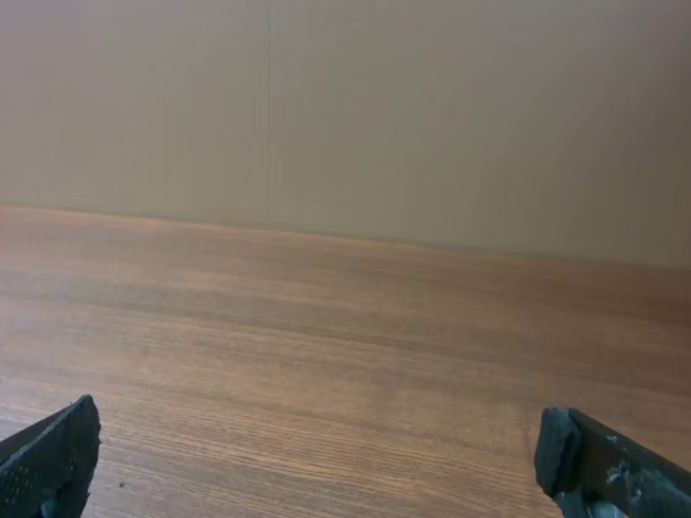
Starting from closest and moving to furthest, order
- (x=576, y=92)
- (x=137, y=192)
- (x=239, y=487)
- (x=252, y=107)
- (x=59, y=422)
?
(x=59, y=422), (x=239, y=487), (x=576, y=92), (x=252, y=107), (x=137, y=192)

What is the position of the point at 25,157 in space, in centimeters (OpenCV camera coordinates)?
(-47.7, -15.1, 66.9)

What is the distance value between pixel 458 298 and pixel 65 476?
17.72 inches

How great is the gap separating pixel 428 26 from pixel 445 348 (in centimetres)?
35.4

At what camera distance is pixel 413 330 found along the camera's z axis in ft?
1.453

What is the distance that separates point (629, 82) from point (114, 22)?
61.1 centimetres

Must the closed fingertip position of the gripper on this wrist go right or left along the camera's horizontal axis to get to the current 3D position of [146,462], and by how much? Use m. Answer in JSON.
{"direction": "left", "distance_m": 0.125}

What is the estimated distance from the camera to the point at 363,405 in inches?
13.89

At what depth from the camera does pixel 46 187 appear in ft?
2.241

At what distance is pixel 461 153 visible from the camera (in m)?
0.572

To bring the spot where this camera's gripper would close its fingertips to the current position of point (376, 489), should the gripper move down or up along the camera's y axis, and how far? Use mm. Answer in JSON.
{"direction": "down", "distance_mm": 108}

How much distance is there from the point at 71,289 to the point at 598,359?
519 millimetres

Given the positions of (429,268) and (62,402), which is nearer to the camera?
(62,402)

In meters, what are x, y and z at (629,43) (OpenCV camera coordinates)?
(0.298, -0.226, 0.498)

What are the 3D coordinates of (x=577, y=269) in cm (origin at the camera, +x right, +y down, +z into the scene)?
(27.7, 1.3, 56.7)

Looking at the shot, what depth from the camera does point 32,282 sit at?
0.490 metres

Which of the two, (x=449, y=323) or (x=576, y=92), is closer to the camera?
(x=449, y=323)

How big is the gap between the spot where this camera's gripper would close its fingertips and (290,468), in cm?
23.0

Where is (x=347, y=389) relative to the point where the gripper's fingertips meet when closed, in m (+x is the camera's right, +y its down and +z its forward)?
(0.006, 0.068, 0.273)

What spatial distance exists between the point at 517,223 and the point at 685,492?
564mm

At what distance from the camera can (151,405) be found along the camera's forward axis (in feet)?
1.121

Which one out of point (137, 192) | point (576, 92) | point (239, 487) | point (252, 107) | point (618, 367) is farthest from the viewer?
point (137, 192)

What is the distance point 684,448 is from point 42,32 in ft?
2.645

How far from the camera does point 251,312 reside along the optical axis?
0.456m

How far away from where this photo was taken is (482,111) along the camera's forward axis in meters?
0.549

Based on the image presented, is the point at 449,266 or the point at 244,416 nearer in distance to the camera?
the point at 244,416

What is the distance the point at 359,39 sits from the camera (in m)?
0.537
